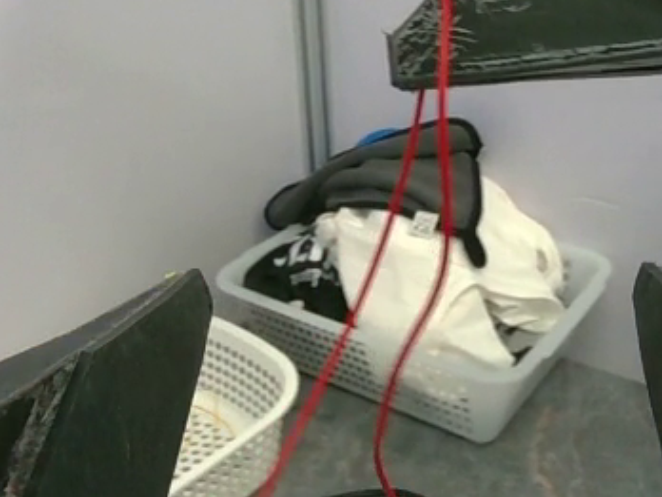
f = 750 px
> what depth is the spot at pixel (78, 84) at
0.691 metres.
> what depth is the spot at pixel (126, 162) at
0.752 metres.
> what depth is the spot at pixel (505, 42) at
0.168 metres.
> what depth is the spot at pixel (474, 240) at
0.721 metres.
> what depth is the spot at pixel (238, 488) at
0.621 metres.
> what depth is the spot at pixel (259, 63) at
0.849 metres.
